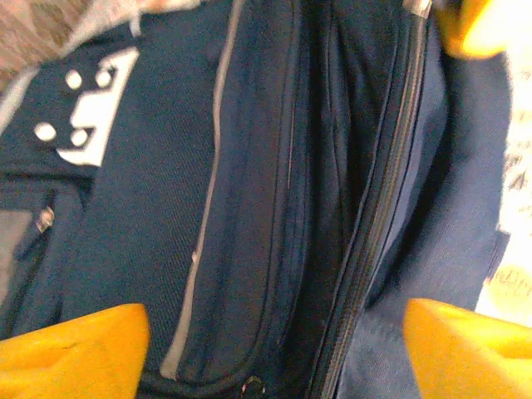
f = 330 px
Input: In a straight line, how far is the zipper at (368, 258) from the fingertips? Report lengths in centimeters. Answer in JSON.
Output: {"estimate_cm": 4.4}
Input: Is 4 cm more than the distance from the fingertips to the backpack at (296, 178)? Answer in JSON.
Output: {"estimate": false}
